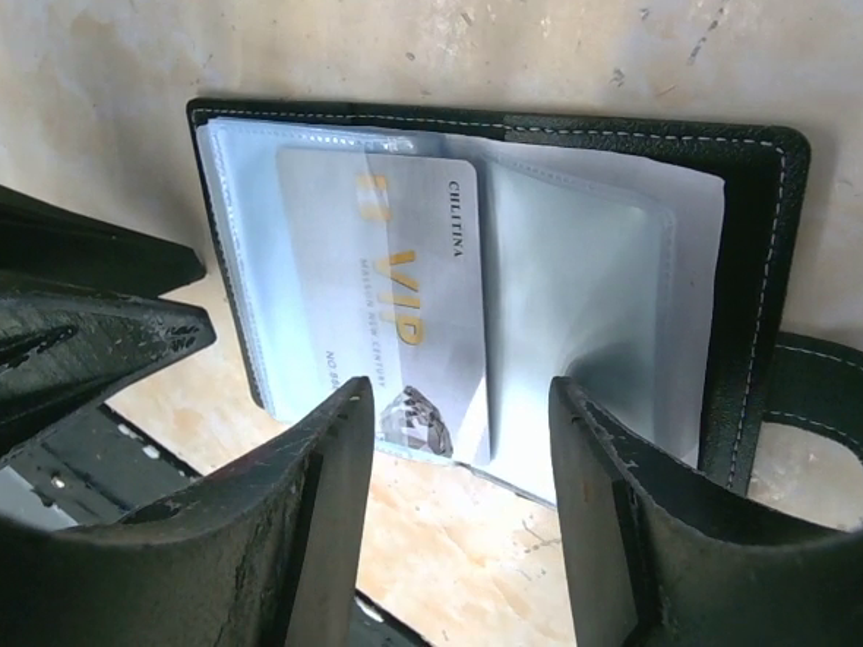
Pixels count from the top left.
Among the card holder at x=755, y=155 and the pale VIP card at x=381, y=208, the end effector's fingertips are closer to the pale VIP card.
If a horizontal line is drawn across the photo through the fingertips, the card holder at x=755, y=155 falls above it.
